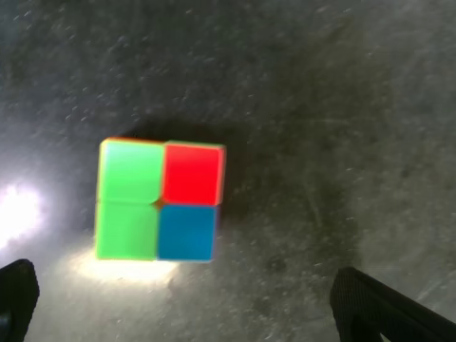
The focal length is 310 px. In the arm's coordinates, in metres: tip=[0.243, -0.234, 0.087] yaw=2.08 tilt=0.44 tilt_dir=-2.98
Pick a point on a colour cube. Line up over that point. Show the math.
Colour cube: at (160, 177)
Going straight down, the gripper lands at: (174, 240)
Gap right in the image ~ -0.007 m
Gap up in the image ~ 0.027 m
Image right, in the arm's axes = (cos(yaw), sin(yaw)) = (cos(2.08), sin(2.08)) = (-0.487, 0.873)
Image up, in the arm's axes = (-sin(yaw), cos(yaw)) = (-0.873, -0.487)
Move = gap right * image right + gap up * image up = -0.007 * (-0.487, 0.873) + 0.027 * (-0.873, -0.487) = (-0.020, -0.019) m
New position = tip + move = (0.243, -0.234) + (-0.020, -0.019) = (0.223, -0.253) m
Distance to move = sqrt((-0.020)**2 + (-0.019)**2) = 0.028 m
Already lined up (within 0.02 m)? 0.028 >= 0.02, so no
